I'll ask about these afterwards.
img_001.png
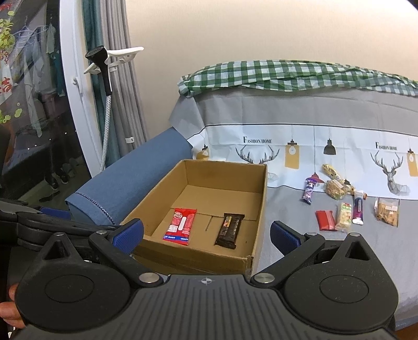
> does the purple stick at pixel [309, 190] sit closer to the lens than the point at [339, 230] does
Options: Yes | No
No
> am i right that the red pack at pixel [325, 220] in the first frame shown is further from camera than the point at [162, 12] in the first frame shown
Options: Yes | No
No
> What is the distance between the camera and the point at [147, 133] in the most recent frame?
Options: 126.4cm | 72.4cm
126.4cm
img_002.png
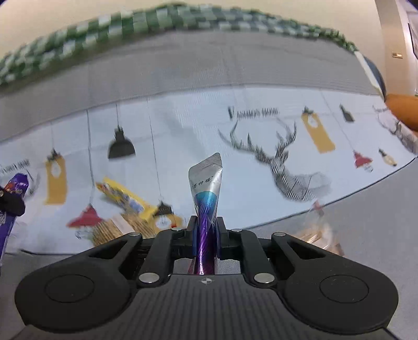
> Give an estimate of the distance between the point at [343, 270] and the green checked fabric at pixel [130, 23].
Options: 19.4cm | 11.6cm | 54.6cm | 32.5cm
54.6cm
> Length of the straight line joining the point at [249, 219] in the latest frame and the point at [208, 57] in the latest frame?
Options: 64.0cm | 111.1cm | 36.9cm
36.9cm
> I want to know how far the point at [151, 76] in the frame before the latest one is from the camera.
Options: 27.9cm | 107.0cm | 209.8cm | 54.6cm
107.0cm
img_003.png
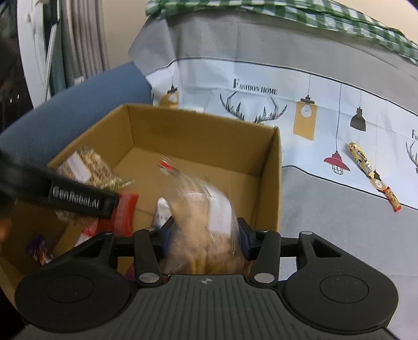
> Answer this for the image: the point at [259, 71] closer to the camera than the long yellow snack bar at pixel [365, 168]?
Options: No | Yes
No
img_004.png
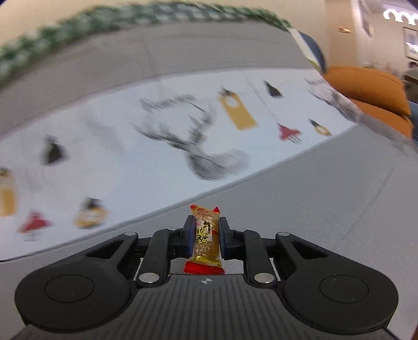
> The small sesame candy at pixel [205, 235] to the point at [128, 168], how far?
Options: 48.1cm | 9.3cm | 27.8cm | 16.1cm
27.8cm
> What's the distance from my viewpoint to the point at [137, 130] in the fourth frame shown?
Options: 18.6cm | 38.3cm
38.3cm
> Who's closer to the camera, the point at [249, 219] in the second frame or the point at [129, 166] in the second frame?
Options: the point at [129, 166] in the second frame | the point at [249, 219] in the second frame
the point at [249, 219] in the second frame
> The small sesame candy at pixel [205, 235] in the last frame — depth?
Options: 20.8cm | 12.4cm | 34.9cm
12.4cm
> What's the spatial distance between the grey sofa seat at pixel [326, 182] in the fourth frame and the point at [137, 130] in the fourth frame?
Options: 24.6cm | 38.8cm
38.8cm
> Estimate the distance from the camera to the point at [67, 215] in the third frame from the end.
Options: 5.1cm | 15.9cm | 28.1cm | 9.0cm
28.1cm
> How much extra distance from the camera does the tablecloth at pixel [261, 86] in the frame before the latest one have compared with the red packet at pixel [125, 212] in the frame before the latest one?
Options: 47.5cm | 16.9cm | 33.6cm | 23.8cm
23.8cm
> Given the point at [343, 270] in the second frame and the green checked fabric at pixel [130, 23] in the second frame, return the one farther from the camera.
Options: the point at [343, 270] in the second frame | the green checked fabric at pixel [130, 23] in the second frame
the green checked fabric at pixel [130, 23] in the second frame
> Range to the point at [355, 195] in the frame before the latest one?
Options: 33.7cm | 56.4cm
33.7cm
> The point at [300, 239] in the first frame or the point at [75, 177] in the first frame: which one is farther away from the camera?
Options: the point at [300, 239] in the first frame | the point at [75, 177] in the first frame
the point at [75, 177] in the first frame
